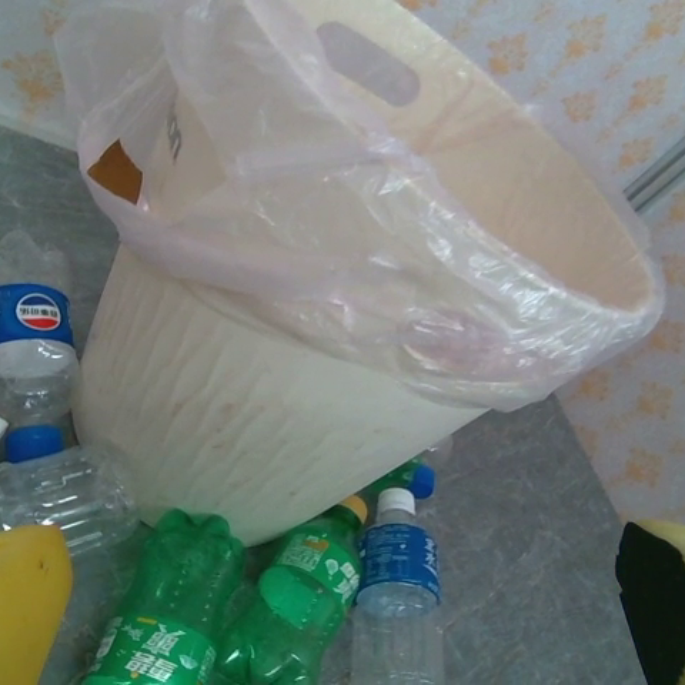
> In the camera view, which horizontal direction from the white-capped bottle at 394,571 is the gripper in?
Left.
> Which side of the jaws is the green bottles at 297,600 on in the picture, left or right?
Left.
